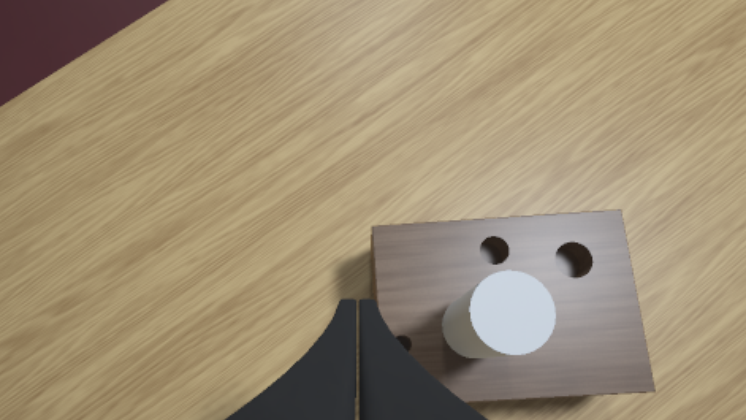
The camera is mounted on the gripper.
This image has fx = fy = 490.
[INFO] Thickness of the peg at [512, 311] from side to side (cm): 2.6 cm
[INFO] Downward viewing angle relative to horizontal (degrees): 72°
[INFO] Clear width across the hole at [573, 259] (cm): 1.6 cm
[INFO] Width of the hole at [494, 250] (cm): 1.3 cm
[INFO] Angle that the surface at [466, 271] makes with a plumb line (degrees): 90°
